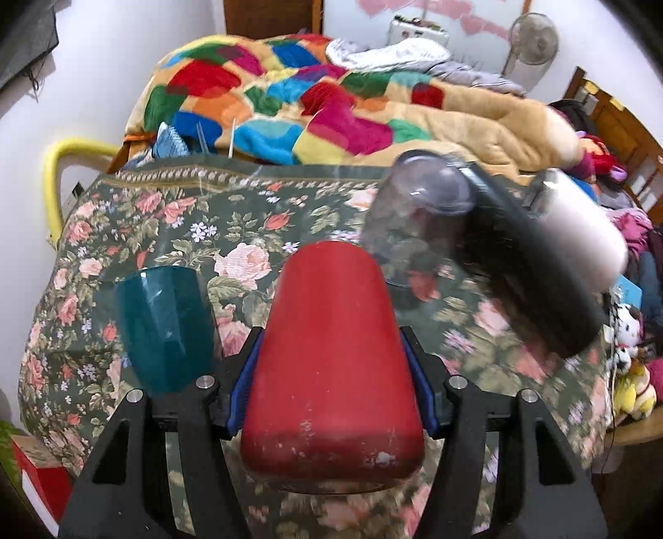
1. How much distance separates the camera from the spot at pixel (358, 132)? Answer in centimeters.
It's 40.5 centimeters away.
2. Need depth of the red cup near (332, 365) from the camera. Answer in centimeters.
It's about 7.3 centimeters away.
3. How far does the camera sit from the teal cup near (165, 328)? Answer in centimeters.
Roughly 11.7 centimeters from the viewpoint.
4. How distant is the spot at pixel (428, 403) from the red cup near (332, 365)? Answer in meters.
Straight line: 0.033 meters.
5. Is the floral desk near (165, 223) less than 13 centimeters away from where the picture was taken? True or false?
False
